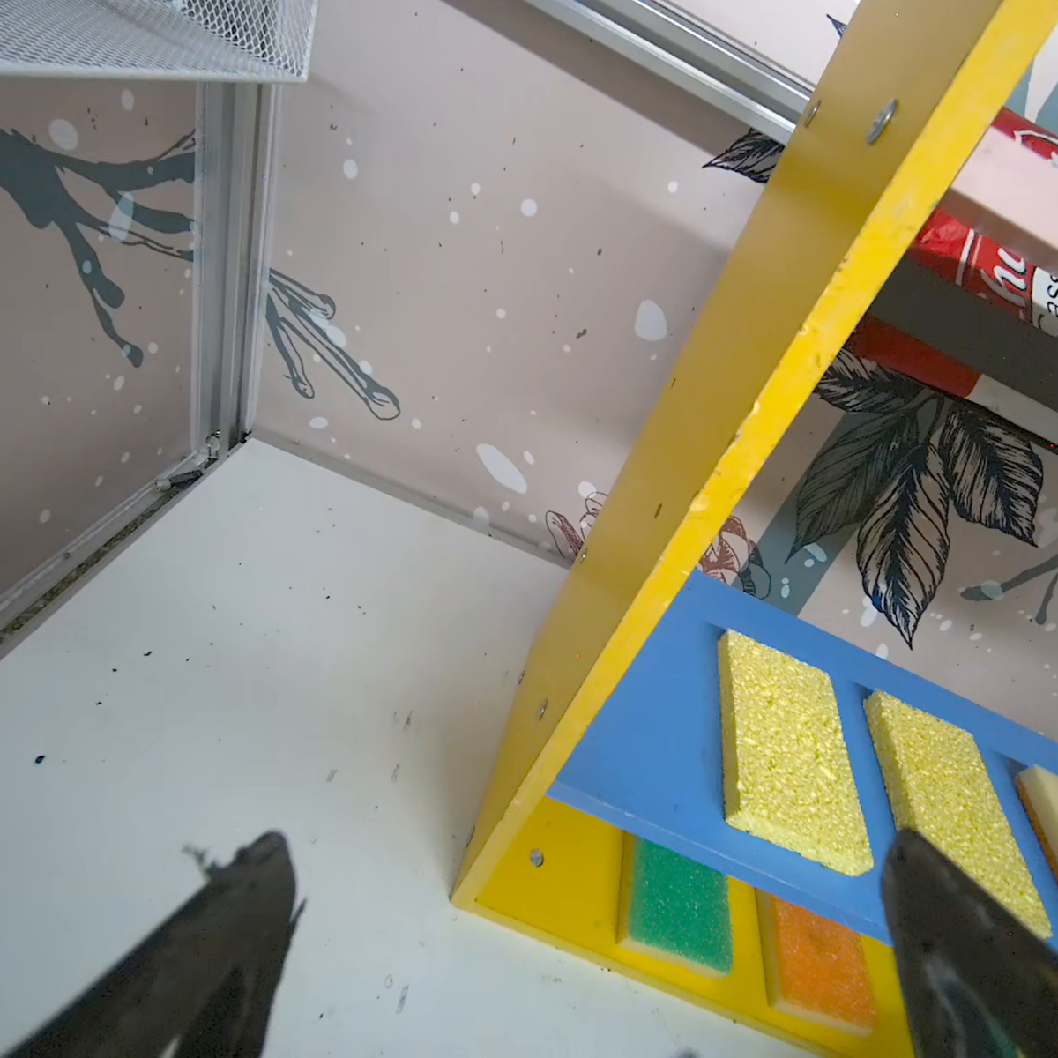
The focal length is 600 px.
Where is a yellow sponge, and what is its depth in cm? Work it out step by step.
Position in the image: (791, 791)
Endpoints: (754, 642), (803, 855)
Apparent size = √((803 - 754)² + (855 - 642)²) = 219 px
Physical size ≈ 11.9 cm
Depth = focal length × physical size / apparent size = 600 × 11.9 / 219 = 32.6 cm
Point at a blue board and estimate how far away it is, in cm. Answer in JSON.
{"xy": [644, 769], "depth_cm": 30.2}
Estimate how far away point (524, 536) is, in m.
0.657
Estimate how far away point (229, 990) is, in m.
0.079
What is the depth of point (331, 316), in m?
0.551
